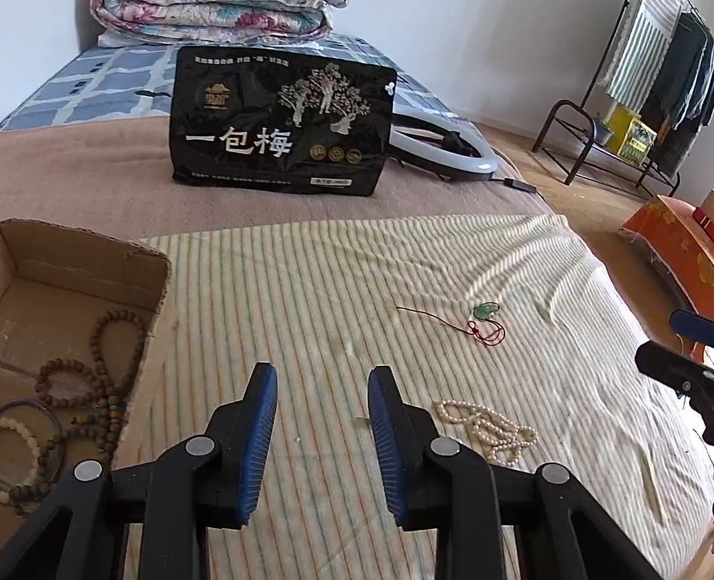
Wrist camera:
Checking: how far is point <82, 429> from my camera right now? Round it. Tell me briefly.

I'd say 17 centimetres.

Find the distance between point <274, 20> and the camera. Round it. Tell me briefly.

It's roughly 86 centimetres from the lens.

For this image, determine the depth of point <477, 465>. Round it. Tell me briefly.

About 7 centimetres.

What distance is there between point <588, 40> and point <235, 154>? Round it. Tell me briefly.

About 235 centimetres.

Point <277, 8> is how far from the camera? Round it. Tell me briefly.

84 centimetres from the camera.

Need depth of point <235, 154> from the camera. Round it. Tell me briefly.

About 36 centimetres from the camera.

